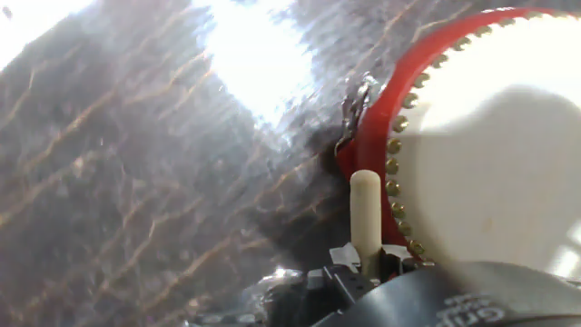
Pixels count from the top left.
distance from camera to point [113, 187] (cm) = 34.2
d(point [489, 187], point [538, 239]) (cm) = 3.9
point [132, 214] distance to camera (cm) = 34.4
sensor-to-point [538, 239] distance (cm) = 22.5
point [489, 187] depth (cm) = 22.3
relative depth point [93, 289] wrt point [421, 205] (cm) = 12.4
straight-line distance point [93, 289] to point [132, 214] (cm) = 7.3
